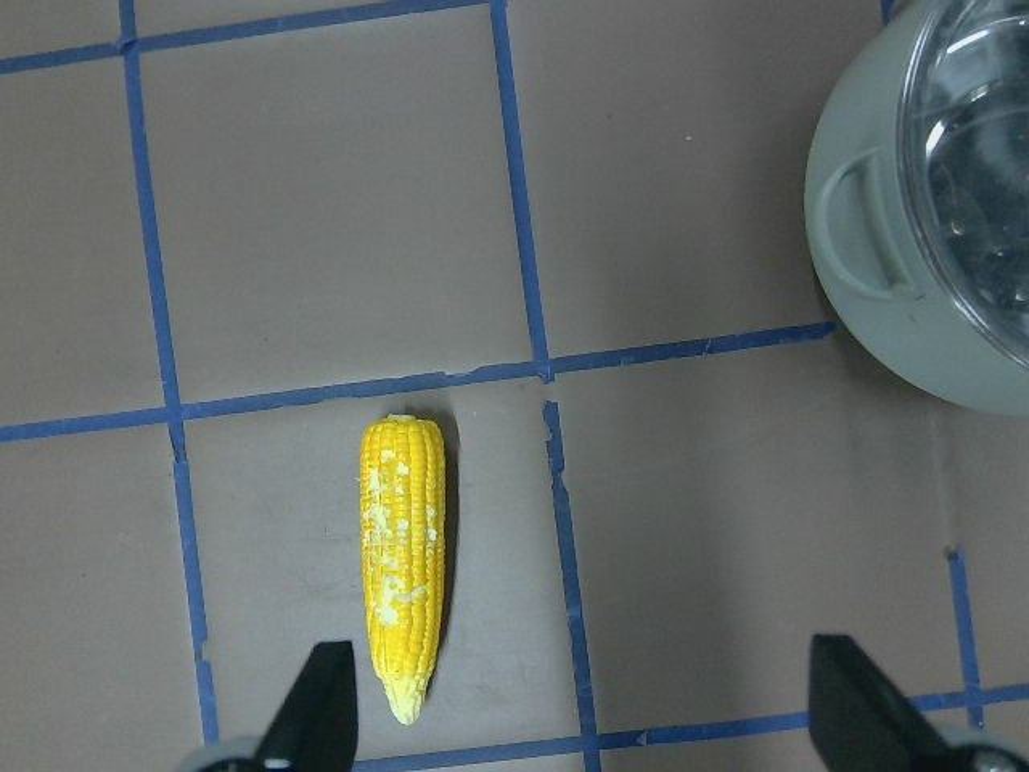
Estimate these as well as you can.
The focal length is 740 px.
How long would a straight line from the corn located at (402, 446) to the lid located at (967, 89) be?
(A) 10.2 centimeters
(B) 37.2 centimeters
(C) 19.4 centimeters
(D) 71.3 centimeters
B
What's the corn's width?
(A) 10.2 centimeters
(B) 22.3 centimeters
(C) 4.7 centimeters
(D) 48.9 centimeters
C
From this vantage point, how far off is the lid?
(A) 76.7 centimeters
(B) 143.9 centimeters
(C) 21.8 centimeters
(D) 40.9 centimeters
D
